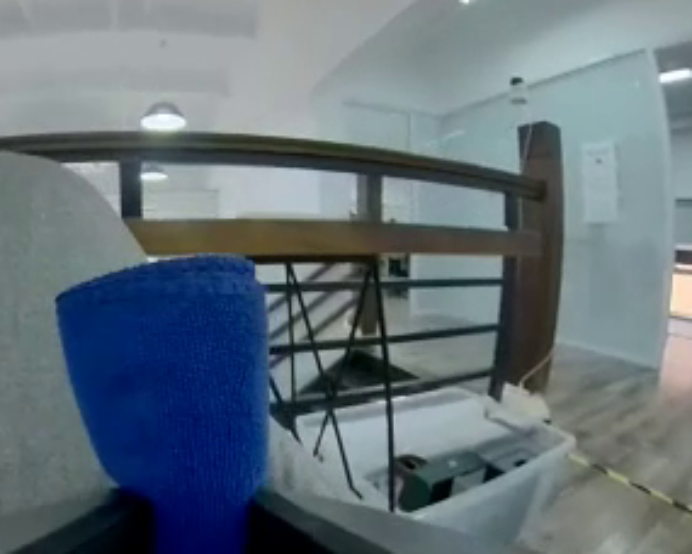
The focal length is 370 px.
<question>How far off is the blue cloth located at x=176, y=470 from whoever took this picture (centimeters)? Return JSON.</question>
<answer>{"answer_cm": 7.5}</answer>
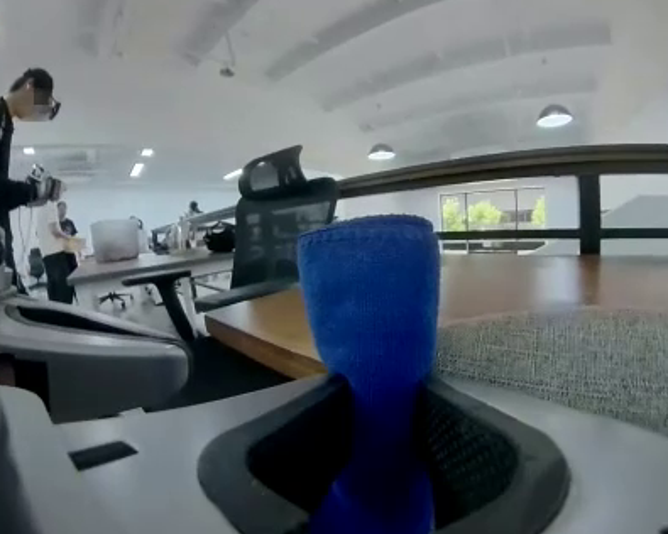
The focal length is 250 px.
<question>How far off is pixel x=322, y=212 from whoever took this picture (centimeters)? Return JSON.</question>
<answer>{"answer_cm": 80.6}</answer>
